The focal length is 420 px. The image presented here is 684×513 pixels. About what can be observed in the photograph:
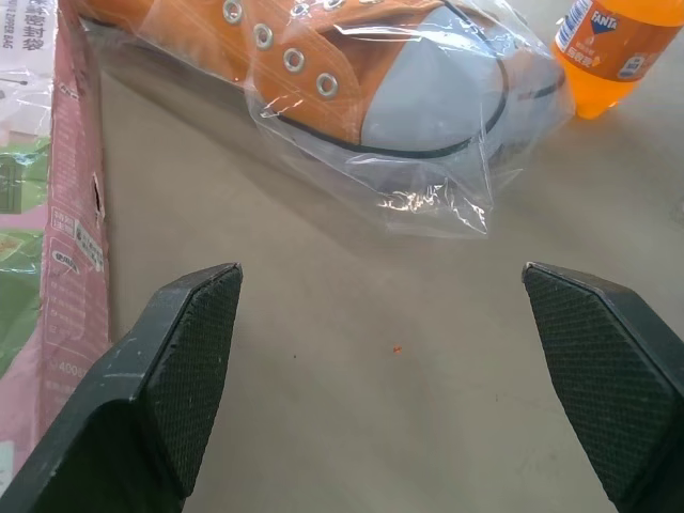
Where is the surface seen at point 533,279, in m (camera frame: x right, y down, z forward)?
(0.046, 0.005, 0.100)

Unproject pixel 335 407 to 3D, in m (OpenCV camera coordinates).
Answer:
(-0.002, 0.045, 0.126)

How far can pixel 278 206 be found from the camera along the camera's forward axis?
0.530 ft

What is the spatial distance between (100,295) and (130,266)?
1.7cm

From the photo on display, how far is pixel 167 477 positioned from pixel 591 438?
0.072 metres

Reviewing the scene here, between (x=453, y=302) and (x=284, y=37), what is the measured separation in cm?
11.3

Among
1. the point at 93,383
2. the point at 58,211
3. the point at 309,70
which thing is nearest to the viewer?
the point at 93,383

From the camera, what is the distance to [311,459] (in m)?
0.117

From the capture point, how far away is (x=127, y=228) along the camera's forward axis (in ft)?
0.477

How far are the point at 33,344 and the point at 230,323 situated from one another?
4.0cm

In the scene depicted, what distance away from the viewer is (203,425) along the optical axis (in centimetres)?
7.6

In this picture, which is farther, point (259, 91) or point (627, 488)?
point (259, 91)

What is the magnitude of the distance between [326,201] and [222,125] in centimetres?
5.8

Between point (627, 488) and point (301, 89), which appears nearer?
point (627, 488)

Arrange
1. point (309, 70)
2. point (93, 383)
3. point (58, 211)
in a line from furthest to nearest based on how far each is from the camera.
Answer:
point (309, 70) > point (58, 211) > point (93, 383)

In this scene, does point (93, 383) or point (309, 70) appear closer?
point (93, 383)

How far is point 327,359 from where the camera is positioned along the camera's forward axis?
0.440ft

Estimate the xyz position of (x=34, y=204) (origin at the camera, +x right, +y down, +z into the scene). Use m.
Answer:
(-0.077, -0.014, 0.105)

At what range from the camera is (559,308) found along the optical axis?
0.086 metres

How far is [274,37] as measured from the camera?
6.00 inches

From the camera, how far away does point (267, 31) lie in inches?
6.00

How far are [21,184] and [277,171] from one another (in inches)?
3.34

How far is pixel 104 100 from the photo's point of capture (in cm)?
17.9
